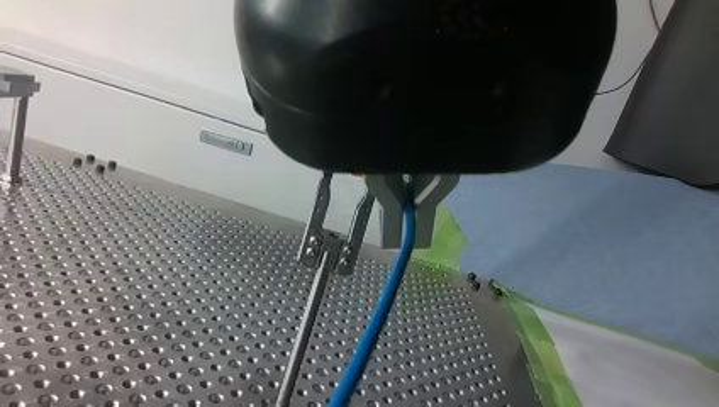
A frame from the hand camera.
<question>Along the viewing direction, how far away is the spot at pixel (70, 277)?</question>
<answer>39.5 centimetres</answer>
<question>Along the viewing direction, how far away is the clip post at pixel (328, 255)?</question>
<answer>28.4 centimetres</answer>
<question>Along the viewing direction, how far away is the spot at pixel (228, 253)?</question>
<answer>52.6 centimetres</answer>
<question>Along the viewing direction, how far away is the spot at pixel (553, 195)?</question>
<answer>105.2 centimetres</answer>
